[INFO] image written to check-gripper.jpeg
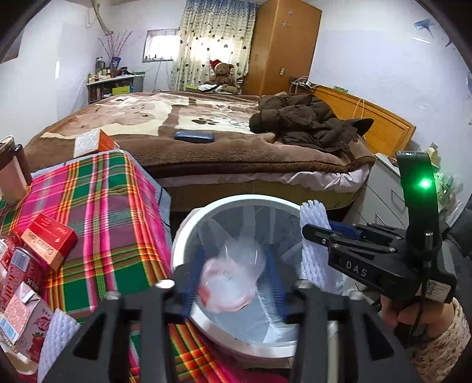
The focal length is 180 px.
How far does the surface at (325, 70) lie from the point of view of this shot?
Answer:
1293mm
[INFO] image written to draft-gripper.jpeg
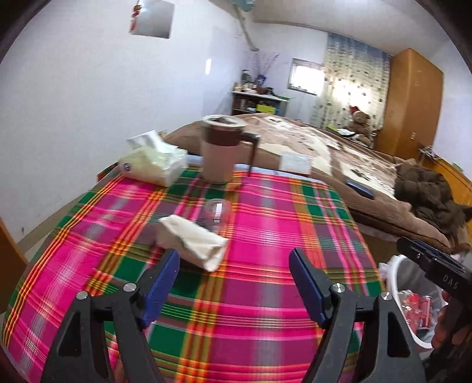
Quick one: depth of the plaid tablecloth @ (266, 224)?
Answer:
301mm
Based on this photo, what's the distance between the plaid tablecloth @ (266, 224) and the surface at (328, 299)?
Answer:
237mm
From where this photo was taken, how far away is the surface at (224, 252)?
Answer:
242mm
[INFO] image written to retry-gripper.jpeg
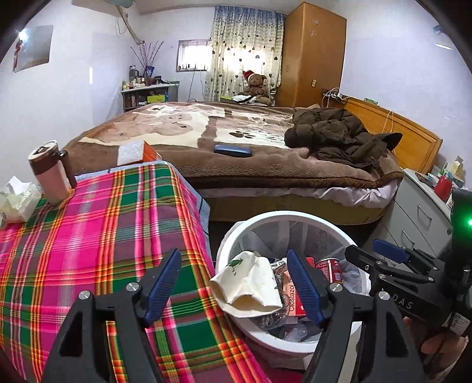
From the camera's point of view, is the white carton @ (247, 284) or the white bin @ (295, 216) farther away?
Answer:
The white bin
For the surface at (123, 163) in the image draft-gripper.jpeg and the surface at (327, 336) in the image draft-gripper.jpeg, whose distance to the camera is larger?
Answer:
The surface at (123, 163) in the image draft-gripper.jpeg
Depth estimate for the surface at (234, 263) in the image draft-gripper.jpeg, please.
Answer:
229mm
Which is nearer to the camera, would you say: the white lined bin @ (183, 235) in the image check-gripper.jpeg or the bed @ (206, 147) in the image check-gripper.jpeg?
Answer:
The white lined bin
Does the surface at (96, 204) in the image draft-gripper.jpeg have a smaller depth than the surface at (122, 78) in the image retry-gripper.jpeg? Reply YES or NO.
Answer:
YES
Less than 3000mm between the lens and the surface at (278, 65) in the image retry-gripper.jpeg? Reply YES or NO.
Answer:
YES
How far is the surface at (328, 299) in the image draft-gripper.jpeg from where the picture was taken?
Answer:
65mm
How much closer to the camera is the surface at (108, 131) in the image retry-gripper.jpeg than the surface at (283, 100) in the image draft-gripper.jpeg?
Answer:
1353mm
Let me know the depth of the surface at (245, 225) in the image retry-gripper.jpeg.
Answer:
285mm
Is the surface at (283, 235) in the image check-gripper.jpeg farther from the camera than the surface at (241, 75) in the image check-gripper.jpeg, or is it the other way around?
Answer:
The surface at (241, 75) in the image check-gripper.jpeg
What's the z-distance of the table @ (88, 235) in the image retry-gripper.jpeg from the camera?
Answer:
229mm
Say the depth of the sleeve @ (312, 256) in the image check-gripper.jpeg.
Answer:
176mm
